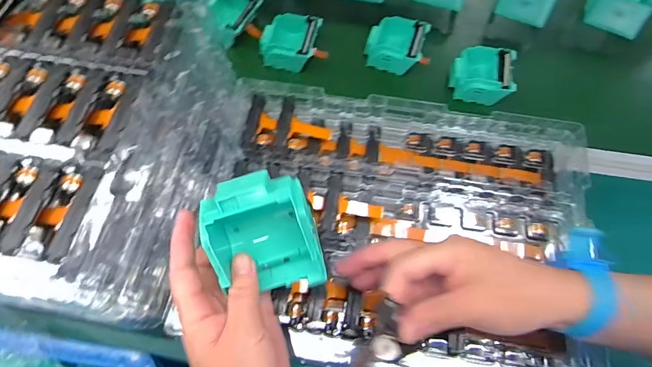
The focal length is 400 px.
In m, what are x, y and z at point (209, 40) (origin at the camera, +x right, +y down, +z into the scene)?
(-0.113, -0.139, 0.390)

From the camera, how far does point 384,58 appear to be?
0.578 meters

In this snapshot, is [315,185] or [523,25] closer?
[315,185]

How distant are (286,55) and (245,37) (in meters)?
0.103

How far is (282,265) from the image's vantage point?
0.290m

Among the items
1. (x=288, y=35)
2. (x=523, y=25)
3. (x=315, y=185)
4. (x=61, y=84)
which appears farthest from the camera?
(x=523, y=25)

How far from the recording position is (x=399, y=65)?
57.5 centimetres

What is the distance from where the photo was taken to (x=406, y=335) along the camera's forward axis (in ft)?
0.816

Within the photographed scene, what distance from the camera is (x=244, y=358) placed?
252mm

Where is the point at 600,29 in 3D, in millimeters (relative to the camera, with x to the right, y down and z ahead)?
(446, -249, 636)

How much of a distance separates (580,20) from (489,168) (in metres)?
0.421

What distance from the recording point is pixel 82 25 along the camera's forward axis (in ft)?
1.157

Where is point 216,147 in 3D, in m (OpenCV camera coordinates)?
(-0.115, -0.037, 0.421)

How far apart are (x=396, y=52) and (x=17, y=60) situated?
43.3cm

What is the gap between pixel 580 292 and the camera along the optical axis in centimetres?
25.5

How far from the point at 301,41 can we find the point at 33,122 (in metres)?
0.360

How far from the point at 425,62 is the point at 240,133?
0.345 meters

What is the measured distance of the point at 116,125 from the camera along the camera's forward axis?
30.7 cm

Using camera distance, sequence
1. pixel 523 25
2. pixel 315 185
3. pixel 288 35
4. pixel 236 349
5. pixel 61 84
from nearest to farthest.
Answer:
1. pixel 236 349
2. pixel 61 84
3. pixel 315 185
4. pixel 288 35
5. pixel 523 25

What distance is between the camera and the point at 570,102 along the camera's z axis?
757 mm

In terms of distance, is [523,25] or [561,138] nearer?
[561,138]

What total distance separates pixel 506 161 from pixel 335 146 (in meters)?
0.191

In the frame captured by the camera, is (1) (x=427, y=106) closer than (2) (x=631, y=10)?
Yes
